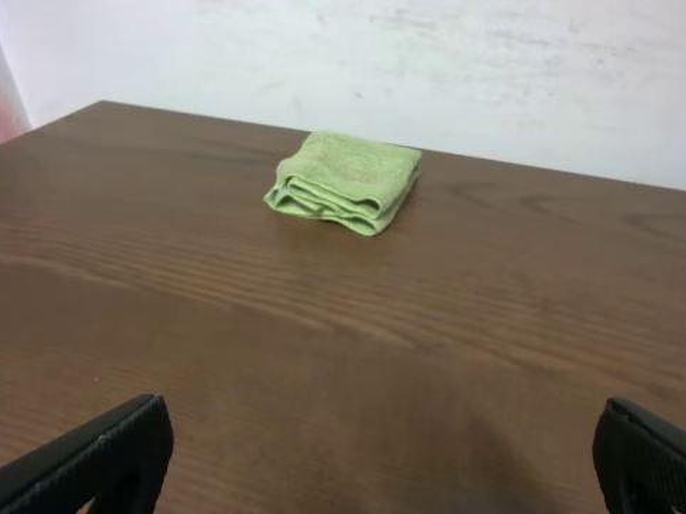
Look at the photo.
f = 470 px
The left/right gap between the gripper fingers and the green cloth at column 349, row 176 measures 3.1 centimeters to the left.
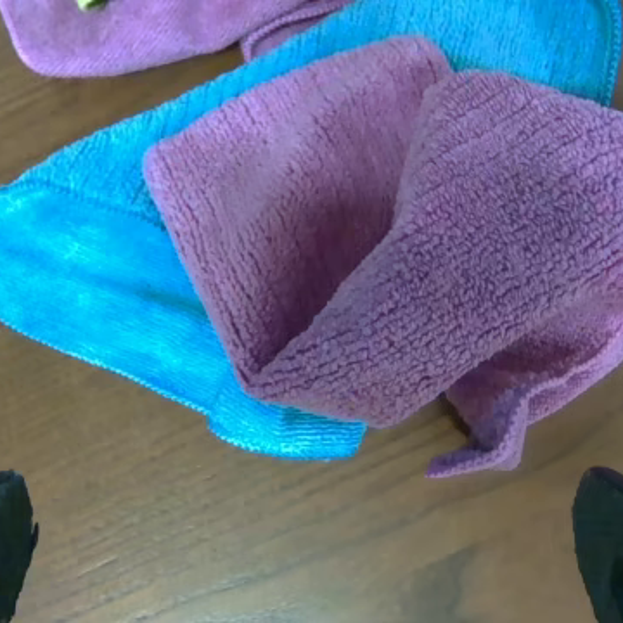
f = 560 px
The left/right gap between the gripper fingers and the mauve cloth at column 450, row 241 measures 4.1 centimeters to the right.
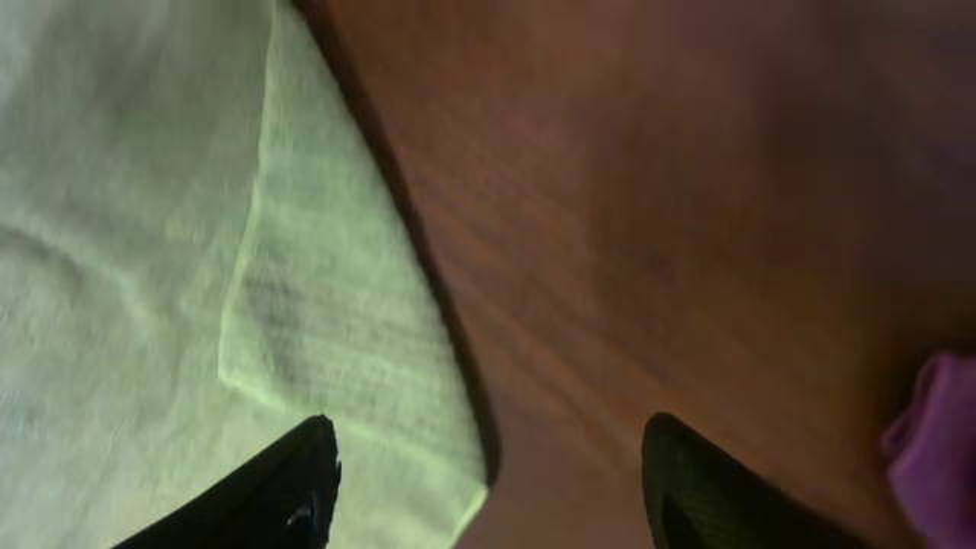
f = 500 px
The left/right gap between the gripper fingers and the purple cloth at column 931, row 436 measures 21.9 centimeters to the right.
